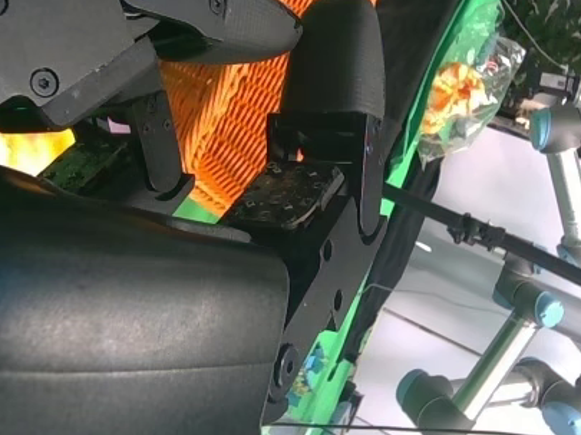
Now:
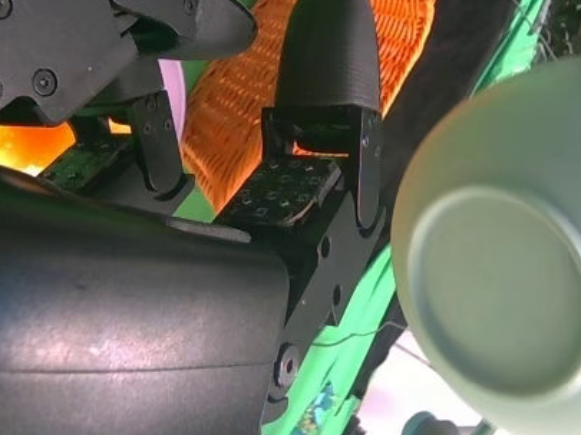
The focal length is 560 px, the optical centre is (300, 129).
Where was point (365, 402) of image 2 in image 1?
[358, 365]
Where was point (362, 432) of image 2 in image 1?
[359, 397]
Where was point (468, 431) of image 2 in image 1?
[460, 383]
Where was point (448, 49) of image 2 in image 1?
[408, 12]
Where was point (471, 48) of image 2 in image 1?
[431, 9]
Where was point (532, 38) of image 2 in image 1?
out of view
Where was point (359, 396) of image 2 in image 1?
[352, 361]
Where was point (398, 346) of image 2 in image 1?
[386, 310]
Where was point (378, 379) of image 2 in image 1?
[370, 344]
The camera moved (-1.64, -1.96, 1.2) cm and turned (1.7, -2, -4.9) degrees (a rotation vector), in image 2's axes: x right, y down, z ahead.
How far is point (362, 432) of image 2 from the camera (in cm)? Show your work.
In image 1: (359, 397)
Lens distortion: small
Corrected for the turn = (359, 397) rotated by (-1.7, 2, 4.9) degrees = (356, 424)
Parallax in y = 424 - 432 = -8 px, too small to triangulate
Depth ≈ 145.7 cm
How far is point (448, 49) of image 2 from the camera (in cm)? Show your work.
In image 1: (408, 12)
Lens distortion: small
Corrected for the turn = (408, 12) rotated by (-1.7, 2, 4.9) degrees = (437, 39)
Parallax in x = 437 - 448 = -11 px
Pixels from centre = 437 - 300 = 137 px
Depth = (focal length · move right - pixels from centre · move ahead) / parallax = (560 · (-1.64) - 137 · 1.2) / (-11) = (-918.4 - 164.4) / (-11) = -1082.8 / (-11) = 98.4 cm
